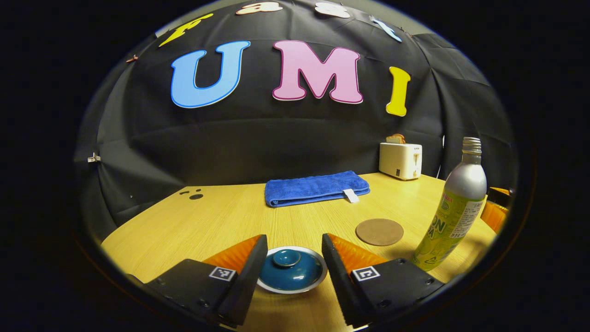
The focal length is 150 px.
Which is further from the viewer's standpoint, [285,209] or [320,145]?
[320,145]

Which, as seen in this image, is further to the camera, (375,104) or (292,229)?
(375,104)

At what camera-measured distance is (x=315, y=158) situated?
58.2cm

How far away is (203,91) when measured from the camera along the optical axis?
386 millimetres

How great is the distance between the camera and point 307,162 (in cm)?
58.5

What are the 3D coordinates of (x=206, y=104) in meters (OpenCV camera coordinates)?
(-0.315, -0.271, 0.414)

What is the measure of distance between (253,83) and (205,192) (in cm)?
50.4

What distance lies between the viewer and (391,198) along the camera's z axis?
35.9cm

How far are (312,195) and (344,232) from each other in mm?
178

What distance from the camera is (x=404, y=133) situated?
574 mm

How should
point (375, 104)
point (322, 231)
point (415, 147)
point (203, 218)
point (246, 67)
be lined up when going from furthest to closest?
point (375, 104) > point (415, 147) > point (246, 67) > point (203, 218) > point (322, 231)

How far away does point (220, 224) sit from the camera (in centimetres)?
29.1

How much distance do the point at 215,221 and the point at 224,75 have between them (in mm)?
529

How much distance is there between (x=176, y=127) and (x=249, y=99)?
1.055 feet

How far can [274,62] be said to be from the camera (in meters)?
0.388

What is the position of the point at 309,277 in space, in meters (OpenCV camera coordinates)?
(0.014, 0.107, 0.098)

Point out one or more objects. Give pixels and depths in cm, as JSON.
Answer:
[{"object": "folded blue towel", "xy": [317, 188], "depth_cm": 45.3}, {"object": "light wooden desk", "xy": [221, 217], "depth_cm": 32.9}, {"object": "white toaster", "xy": [399, 159], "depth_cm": 49.0}]

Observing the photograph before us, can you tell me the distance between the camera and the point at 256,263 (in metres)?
0.092
